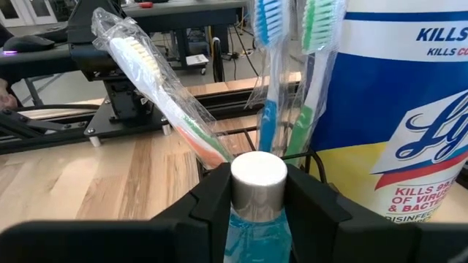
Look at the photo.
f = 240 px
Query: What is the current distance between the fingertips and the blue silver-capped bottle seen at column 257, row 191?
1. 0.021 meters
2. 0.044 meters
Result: 1. 0.021 meters
